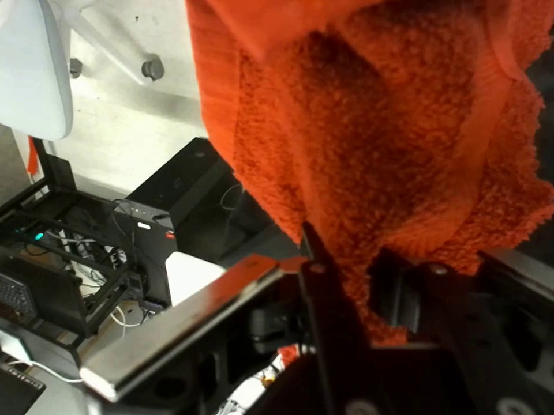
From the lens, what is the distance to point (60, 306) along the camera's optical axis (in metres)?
1.36

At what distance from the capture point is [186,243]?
4.203 feet

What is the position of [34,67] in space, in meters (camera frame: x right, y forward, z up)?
(-0.605, 1.037, 0.351)

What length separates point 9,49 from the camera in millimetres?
1029

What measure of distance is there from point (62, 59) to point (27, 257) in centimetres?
65.5

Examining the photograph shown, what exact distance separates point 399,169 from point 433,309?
0.04 m

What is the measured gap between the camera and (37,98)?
44.02 inches

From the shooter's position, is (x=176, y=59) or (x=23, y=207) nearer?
(x=176, y=59)

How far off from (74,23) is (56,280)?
0.78 metres

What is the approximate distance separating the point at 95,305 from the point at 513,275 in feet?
5.04

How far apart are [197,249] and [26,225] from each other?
43.59 inches

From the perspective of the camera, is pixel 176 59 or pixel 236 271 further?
pixel 176 59

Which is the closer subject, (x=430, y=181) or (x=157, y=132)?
(x=430, y=181)

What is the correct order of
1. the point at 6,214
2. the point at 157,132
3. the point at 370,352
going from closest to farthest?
the point at 370,352 < the point at 157,132 < the point at 6,214

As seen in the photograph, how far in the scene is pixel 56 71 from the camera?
3.392 feet

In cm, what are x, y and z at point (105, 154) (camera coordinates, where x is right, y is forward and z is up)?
(-77.5, 189.2, 23.9)

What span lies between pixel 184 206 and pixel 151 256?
21.3 centimetres

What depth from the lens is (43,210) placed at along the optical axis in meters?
2.05

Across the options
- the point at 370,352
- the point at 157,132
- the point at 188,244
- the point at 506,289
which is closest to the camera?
the point at 370,352

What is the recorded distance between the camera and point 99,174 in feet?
6.56

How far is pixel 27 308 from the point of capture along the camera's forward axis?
4.604 ft

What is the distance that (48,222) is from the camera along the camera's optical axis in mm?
1961

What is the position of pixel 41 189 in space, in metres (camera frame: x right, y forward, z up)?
(-1.218, 2.150, 0.091)
